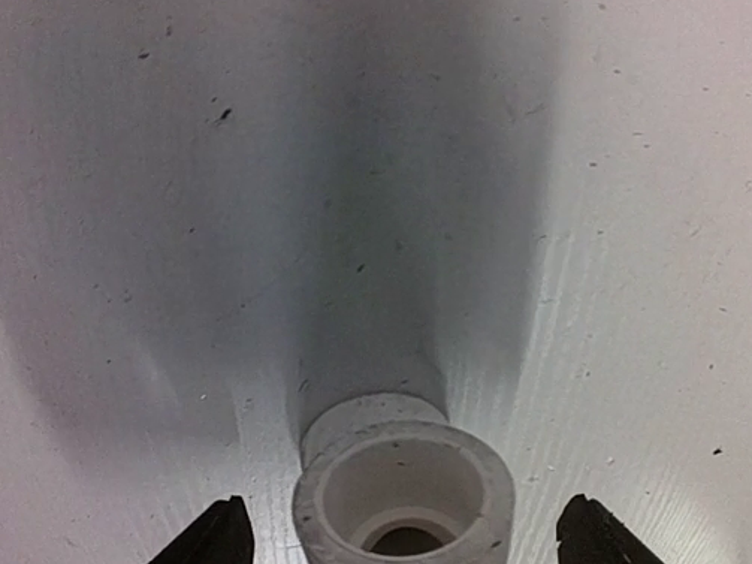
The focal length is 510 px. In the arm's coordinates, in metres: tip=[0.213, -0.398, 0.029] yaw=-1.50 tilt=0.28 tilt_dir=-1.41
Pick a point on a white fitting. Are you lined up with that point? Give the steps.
White fitting: at (402, 507)
Where the gripper would land: (381, 435)
Offset right in the picture ≈ -0.004 m
Offset up in the picture ≈ 0.013 m (as if seen from straight overhead; perspective puts the point's pixel below the landing spot)
Picture right, in the arm's axes = (cos(yaw), sin(yaw)) = (cos(-1.50), sin(-1.50)) = (0.071, -0.997)
Picture up, in the arm's axes = (-sin(yaw), cos(yaw)) = (0.997, 0.071)
Move = offset right * picture right + offset up * picture up = -0.004 * (0.071, -0.997) + 0.013 * (0.997, 0.071) = (0.013, 0.005) m
New position = tip + move = (0.213, -0.398) + (0.013, 0.005) = (0.226, -0.393) m
Length of the move = sqrt(0.013^2 + 0.005^2) = 0.014 m
Lined up (within 0.02 m)? 0.014 < 0.02, so yes
